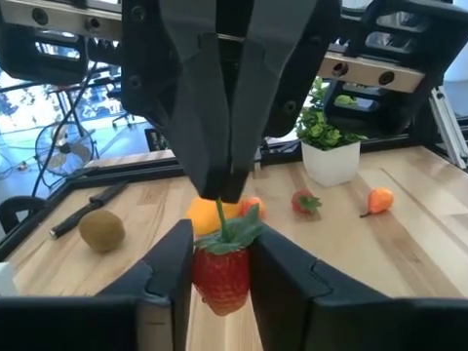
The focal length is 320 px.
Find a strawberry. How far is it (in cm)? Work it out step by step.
Position in the image: (304, 203)
Endpoints: (294, 195), (315, 212)
Span in pixels = sqrt((315 - 294)^2 + (212 - 195)^2) = 27 px
Actual span ≈ 3.7 cm
Distance = focal length * actual span / span in pixels = 320 * 3.7 / 27 = 43.9 cm
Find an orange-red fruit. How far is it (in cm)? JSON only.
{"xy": [220, 269], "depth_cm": 9.2}
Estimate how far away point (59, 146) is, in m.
3.162
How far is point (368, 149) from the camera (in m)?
0.599
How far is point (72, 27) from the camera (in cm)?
12.2
